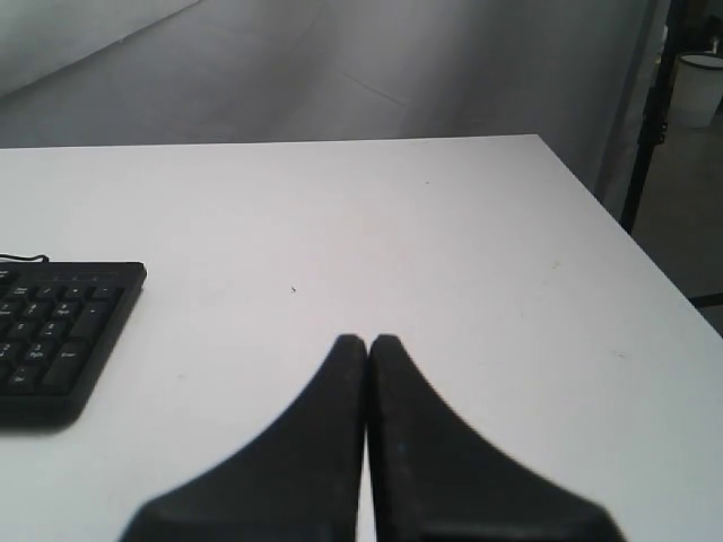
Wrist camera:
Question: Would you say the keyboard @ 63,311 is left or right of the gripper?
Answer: left

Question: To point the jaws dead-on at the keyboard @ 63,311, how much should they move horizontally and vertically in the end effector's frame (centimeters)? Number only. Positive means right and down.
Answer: (-19.5, 9.5)

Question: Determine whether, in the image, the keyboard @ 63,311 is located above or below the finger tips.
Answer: above

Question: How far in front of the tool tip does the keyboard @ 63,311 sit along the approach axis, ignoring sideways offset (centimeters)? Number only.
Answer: 23.4

